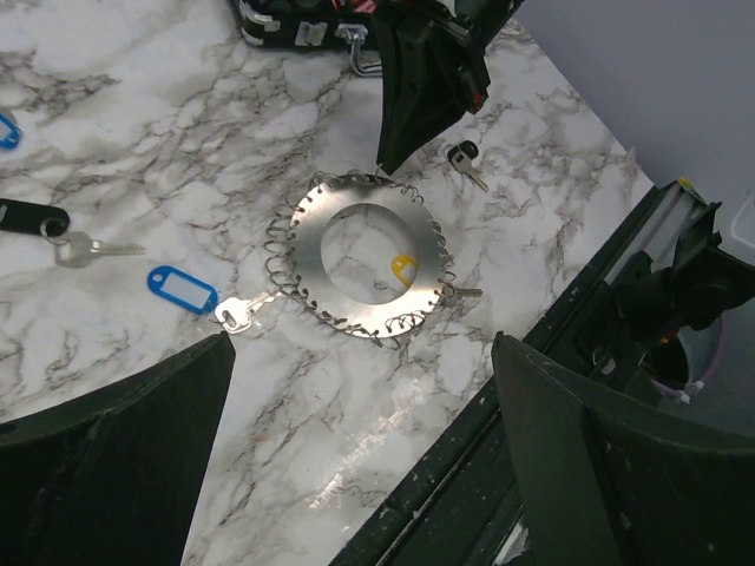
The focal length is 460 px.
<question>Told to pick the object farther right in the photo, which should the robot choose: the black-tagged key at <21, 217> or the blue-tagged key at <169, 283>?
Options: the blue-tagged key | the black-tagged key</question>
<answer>the blue-tagged key</answer>
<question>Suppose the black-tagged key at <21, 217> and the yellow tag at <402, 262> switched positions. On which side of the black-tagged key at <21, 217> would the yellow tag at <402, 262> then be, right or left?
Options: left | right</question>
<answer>left</answer>
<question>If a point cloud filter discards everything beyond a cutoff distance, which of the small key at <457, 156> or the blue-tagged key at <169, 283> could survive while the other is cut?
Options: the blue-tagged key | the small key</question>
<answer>the blue-tagged key</answer>
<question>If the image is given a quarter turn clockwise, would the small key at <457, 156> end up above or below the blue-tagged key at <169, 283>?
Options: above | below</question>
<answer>below</answer>
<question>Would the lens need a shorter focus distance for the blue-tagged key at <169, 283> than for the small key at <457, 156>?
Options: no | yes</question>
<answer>yes</answer>
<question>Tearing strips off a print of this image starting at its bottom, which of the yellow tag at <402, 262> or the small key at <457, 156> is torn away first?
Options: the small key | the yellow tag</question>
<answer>the yellow tag</answer>
